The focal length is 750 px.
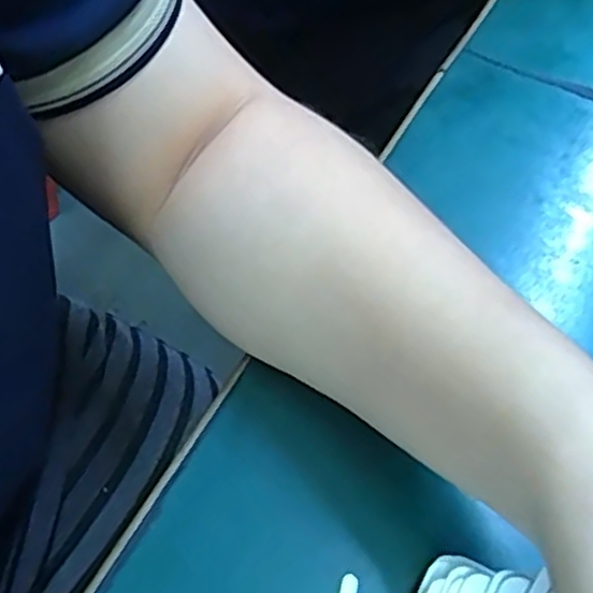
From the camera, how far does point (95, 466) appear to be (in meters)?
0.398

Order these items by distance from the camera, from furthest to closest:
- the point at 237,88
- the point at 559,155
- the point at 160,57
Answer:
the point at 559,155 → the point at 237,88 → the point at 160,57

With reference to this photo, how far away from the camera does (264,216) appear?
0.258 m

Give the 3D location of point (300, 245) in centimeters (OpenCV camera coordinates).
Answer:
(0.1, -1.6, 24.5)

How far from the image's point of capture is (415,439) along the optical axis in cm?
22.6

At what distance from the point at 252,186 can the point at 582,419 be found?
137 mm

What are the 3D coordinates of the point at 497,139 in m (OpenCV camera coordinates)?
(0.094, -0.074, 0.366)

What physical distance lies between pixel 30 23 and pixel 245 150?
0.268ft

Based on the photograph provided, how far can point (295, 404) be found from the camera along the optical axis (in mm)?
288

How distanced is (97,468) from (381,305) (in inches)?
9.34

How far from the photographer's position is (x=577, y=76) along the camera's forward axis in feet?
1.265

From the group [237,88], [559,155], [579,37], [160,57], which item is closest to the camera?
[160,57]

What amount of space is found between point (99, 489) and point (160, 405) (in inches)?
2.44

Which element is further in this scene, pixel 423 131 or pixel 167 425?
pixel 167 425

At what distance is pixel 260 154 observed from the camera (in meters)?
0.270

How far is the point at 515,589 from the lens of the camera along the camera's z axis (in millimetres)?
214

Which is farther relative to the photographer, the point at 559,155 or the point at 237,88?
the point at 559,155

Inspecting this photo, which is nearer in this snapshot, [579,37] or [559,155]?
[559,155]

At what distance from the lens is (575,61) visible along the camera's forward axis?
0.393m

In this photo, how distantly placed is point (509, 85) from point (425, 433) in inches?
9.11

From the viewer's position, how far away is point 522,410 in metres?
0.184

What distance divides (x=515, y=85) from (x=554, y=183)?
6.5 cm

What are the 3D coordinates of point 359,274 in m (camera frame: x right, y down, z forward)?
(0.019, -0.006, 0.231)
